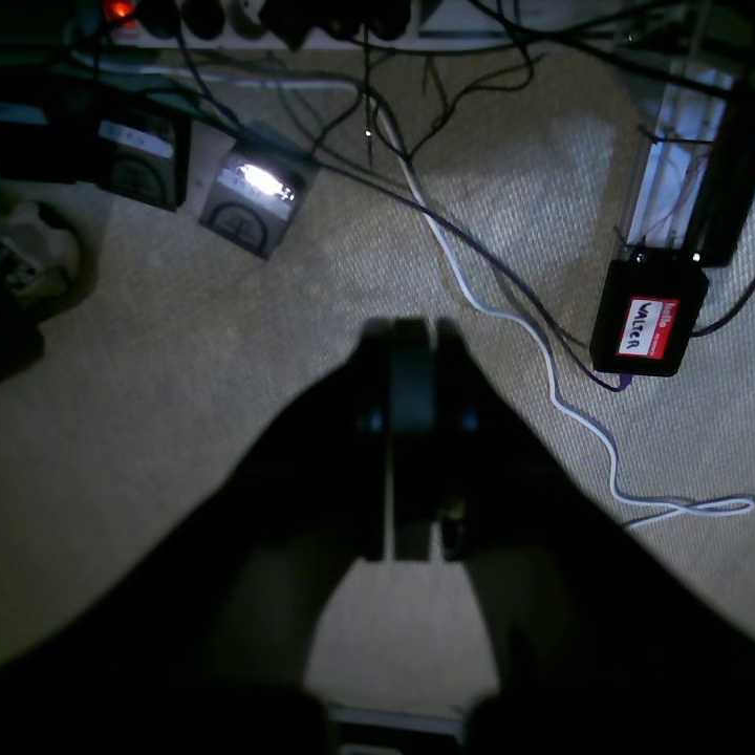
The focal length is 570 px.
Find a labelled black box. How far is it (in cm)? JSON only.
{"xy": [646, 328], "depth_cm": 61.0}
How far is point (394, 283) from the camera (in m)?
0.689
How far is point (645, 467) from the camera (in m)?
0.771
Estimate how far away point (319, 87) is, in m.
0.581
